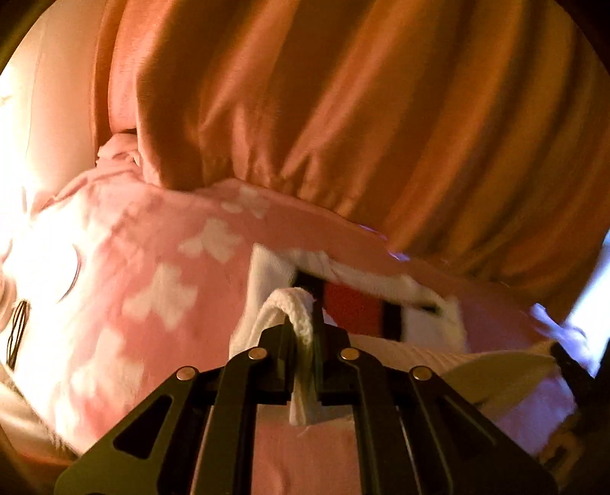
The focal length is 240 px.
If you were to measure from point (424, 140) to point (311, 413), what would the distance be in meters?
0.460

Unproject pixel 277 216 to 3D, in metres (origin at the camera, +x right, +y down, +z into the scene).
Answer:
(-0.054, -0.072, 0.493)

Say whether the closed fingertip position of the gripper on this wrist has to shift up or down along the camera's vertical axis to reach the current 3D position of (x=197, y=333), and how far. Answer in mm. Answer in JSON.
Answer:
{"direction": "down", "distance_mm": 74}

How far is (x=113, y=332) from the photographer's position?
0.724 feet

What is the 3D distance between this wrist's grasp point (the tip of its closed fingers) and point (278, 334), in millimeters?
38

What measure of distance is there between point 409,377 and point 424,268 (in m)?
0.524

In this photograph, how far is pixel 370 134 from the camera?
383mm

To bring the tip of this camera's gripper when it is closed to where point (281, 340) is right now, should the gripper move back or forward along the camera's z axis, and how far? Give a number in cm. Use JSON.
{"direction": "back", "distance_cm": 4.1}

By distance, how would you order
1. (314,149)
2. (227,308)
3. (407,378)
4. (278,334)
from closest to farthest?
(407,378) < (278,334) < (227,308) < (314,149)

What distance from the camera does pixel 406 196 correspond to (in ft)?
1.547

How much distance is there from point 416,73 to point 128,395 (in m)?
0.622

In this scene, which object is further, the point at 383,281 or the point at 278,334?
the point at 383,281

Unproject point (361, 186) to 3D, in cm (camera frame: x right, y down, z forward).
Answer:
(12.3, -13.6, 47.4)

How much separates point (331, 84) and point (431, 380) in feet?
1.401

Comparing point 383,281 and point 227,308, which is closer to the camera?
point 227,308

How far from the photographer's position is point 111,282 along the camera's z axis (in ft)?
0.867

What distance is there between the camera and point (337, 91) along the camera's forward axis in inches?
13.32

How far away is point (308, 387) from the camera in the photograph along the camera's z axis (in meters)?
0.090

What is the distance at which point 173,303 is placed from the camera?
0.287 metres

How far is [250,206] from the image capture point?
485mm

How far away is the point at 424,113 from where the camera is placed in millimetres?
329

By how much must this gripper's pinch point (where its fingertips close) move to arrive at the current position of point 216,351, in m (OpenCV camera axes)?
(-0.110, 0.093, 0.134)

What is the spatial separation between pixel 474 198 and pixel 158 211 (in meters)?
0.672

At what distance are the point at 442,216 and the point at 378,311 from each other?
255 millimetres

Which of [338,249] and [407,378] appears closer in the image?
[407,378]

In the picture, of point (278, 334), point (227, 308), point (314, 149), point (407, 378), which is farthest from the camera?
point (314, 149)

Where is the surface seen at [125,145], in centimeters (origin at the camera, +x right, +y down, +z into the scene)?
(-39.4, -23.4, 36.8)
